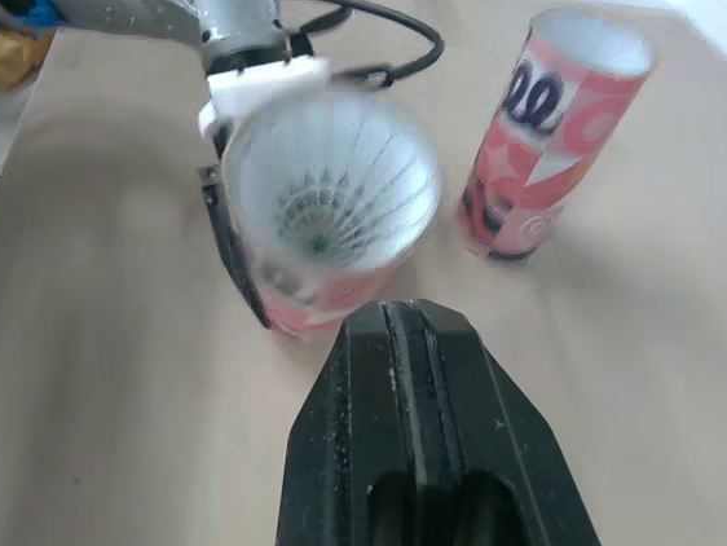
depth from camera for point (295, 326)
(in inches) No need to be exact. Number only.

9

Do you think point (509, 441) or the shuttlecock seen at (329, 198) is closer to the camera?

point (509, 441)

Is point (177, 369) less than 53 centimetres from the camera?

yes

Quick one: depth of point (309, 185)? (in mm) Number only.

202

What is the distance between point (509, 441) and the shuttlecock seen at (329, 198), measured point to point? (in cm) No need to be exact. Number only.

16

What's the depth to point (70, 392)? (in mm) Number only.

248

